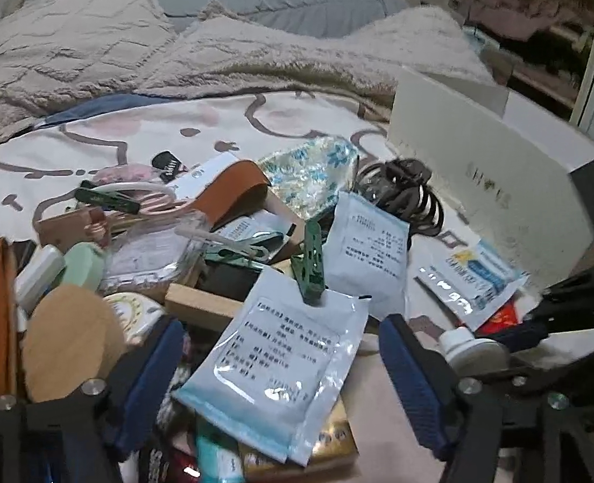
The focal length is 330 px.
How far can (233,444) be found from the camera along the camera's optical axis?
0.13 meters

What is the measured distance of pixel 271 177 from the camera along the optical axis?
11.16 inches

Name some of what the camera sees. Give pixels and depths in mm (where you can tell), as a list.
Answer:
- rumpled beige blanket (77, 58): 411 mm
- open closet (529, 26)

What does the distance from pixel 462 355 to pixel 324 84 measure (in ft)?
1.40

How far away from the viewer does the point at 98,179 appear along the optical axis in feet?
0.86

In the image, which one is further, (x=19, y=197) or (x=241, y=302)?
(x=19, y=197)

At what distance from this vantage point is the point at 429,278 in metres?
0.24

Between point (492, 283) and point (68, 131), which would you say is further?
point (68, 131)

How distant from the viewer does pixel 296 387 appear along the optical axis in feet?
0.46

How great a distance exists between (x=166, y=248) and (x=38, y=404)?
0.433ft

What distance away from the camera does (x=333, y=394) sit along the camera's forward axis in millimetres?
141

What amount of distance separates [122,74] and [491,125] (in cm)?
55.6

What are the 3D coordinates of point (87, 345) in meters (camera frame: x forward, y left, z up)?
(0.115, 0.088, -0.045)

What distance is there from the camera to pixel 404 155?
1.285 feet

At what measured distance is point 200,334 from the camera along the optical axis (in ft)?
0.56

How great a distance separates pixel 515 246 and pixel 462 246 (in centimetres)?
5.3

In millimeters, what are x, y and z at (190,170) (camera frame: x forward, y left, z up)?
(295, 99, 67)

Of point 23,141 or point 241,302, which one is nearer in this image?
point 241,302
